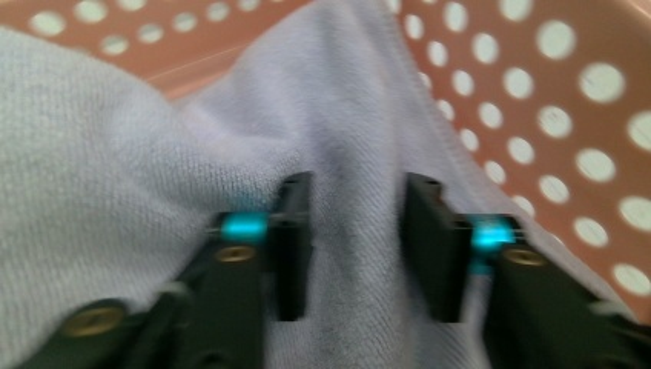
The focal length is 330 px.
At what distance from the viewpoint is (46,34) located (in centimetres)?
12.1

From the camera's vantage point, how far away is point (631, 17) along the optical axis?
75mm

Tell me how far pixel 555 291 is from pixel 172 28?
0.160 m

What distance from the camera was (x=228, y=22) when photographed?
149 millimetres

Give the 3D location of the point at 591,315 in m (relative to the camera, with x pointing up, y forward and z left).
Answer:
(-0.022, 0.055, -0.044)

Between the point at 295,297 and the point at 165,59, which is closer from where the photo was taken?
the point at 295,297

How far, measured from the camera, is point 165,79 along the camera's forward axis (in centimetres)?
15.6

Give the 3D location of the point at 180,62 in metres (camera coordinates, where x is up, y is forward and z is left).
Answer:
(0.057, 0.155, 0.068)

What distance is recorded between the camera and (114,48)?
137 millimetres

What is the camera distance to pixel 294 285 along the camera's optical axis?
79 mm

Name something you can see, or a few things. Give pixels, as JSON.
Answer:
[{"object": "basket wall", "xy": [553, 99]}, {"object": "cloth", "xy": [115, 154]}]

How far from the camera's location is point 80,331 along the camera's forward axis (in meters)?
0.051

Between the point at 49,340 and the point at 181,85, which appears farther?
the point at 181,85

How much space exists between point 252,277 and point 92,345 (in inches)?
0.99

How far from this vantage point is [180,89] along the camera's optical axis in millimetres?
156

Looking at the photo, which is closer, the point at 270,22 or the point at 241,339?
the point at 241,339
